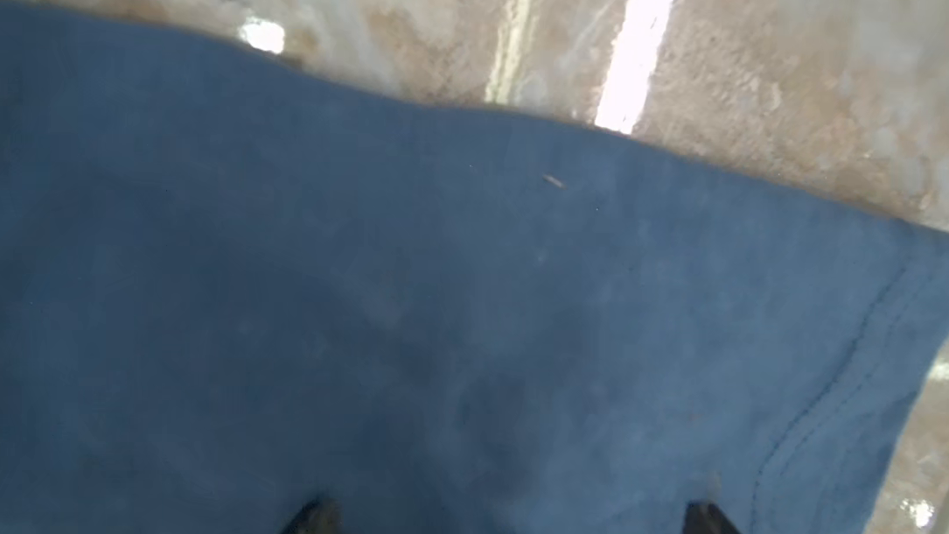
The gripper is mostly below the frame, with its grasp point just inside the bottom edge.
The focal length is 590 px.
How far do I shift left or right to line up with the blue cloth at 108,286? 0.068 meters left
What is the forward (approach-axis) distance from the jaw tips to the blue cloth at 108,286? Approximately 0.019 meters
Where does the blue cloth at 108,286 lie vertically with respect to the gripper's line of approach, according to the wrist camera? 0.030 meters up
